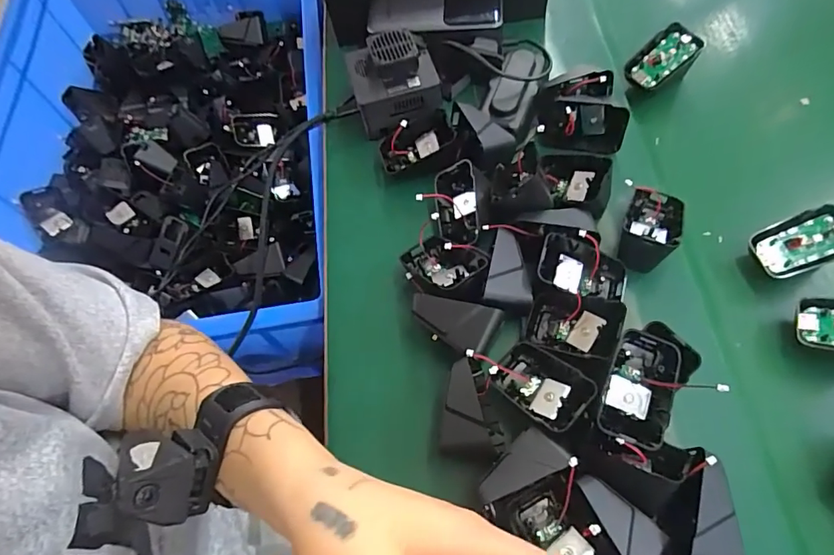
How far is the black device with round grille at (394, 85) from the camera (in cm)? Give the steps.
Edges: (375, 33), (412, 118)
True size ≈ 8.6 cm
Size in pixels = √((412 - 375)² + (118 - 33)²) = 93 px
Focal length ≈ 480 px
Distance = focal length × true size / size in pixels = 480 × 8.6 / 93 = 44.4 cm
